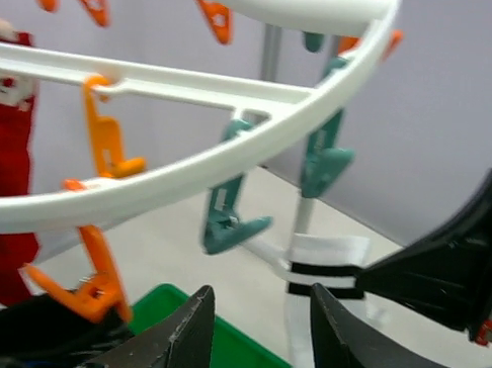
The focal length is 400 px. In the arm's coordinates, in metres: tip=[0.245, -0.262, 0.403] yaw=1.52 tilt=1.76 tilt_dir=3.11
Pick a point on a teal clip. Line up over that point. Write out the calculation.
Teal clip: at (227, 232)
Where the gripper would land: below the picture
Offset right in the picture: about -0.014 m
Offset up in the picture: about 0.048 m
Picture right, in the arm's axes = (cos(yaw), sin(yaw)) = (cos(1.52), sin(1.52)) = (0.051, 0.999)
Picture up, in the arm's axes = (-sin(yaw), cos(yaw)) = (-0.999, 0.051)
Move = offset right * picture right + offset up * picture up = -0.014 * (0.051, 0.999) + 0.048 * (-0.999, 0.051) = (-0.049, -0.012) m
Goal = tip + move = (0.245, -0.262) + (-0.049, -0.012) = (0.196, -0.274) m
Distance to move = sqrt((-0.049)^2 + (-0.012)^2) = 0.050 m
Lined up to begin with (within 0.02 m)? 0.050 >= 0.02, so no
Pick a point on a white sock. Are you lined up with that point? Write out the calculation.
White sock: at (328, 261)
Where the gripper would land: below the picture
Offset right in the picture: about 0.063 m
Offset up in the picture: about 0.126 m
Picture right, in the arm's axes = (cos(yaw), sin(yaw)) = (cos(1.52), sin(1.52)) = (0.051, 0.999)
Picture up, in the arm's axes = (-sin(yaw), cos(yaw)) = (-0.999, 0.051)
Move = offset right * picture right + offset up * picture up = 0.063 * (0.051, 0.999) + 0.126 * (-0.999, 0.051) = (-0.123, 0.069) m
Goal = tip + move = (0.245, -0.262) + (-0.123, 0.069) = (0.122, -0.193) m
Distance to move = sqrt((-0.123)^2 + 0.069^2) = 0.141 m
Lined up (within 0.02 m)? 0.141 >= 0.02, so no
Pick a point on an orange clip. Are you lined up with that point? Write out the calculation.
Orange clip: at (105, 132)
Where the gripper would land: below the picture
Offset right in the picture: about -0.075 m
Offset up in the picture: about 0.071 m
Picture right, in the arm's axes = (cos(yaw), sin(yaw)) = (cos(1.52), sin(1.52)) = (0.051, 0.999)
Picture up, in the arm's axes = (-sin(yaw), cos(yaw)) = (-0.999, 0.051)
Move = offset right * picture right + offset up * picture up = -0.075 * (0.051, 0.999) + 0.071 * (-0.999, 0.051) = (-0.075, -0.071) m
Goal = tip + move = (0.245, -0.262) + (-0.075, -0.071) = (0.170, -0.333) m
Distance to move = sqrt((-0.075)^2 + (-0.071)^2) = 0.103 m
Lined up (within 0.02 m)? 0.103 >= 0.02, so no
